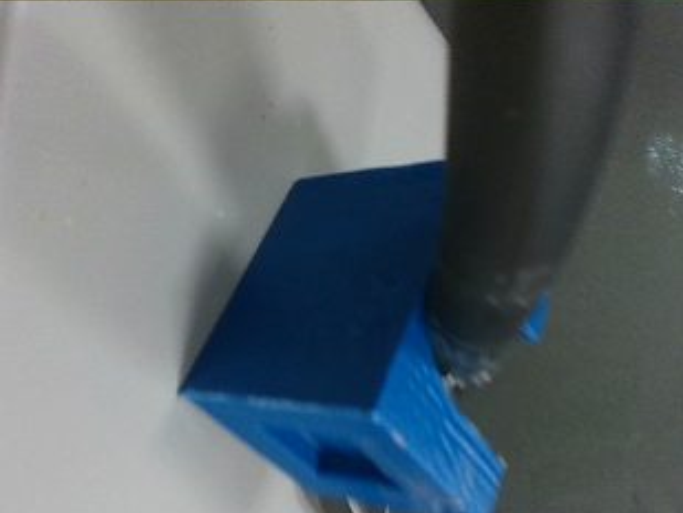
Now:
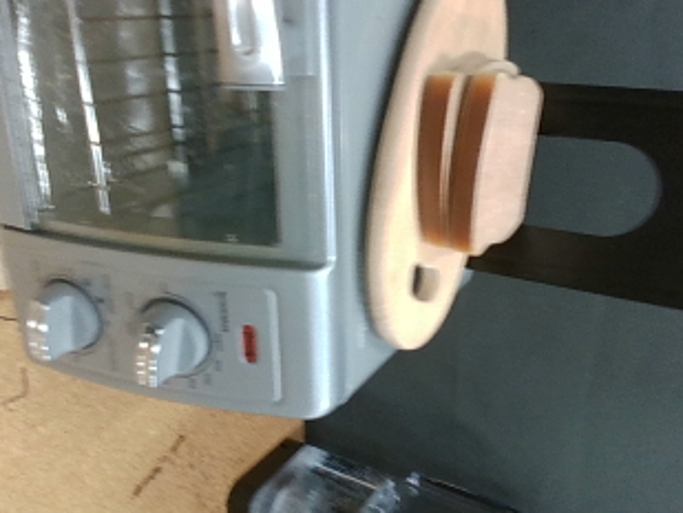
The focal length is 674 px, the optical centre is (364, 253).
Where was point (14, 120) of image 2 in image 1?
out of view
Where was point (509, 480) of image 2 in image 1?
out of view
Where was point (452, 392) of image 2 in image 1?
out of view
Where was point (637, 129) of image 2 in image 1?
out of view
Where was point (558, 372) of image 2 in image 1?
out of view
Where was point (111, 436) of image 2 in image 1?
out of view
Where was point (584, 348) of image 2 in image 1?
out of view
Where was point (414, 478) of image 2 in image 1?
out of view
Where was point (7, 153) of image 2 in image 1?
out of view
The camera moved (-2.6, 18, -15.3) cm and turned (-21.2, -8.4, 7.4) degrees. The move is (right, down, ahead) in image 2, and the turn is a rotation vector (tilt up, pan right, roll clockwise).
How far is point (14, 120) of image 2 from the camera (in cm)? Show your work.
In image 1: out of view, so can't triangulate
Depth by eye ≈ 32.9 cm
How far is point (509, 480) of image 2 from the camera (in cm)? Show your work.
In image 1: out of view, so can't triangulate
Depth by eye ≈ 69.2 cm
